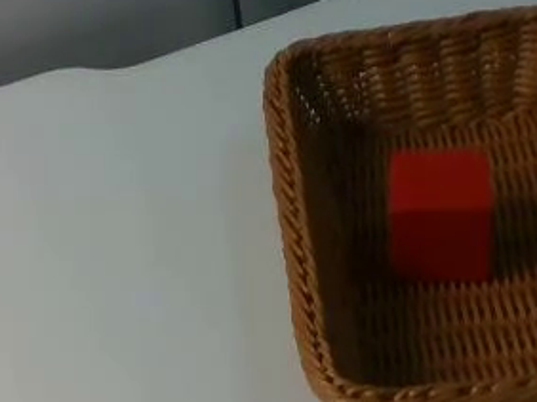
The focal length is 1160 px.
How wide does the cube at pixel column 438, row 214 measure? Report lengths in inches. 2.0 inches
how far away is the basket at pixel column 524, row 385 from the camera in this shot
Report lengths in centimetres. 48.4 centimetres
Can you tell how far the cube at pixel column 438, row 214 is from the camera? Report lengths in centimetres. 58.1 centimetres
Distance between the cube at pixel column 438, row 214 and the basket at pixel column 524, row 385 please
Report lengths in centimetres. 12.4 centimetres
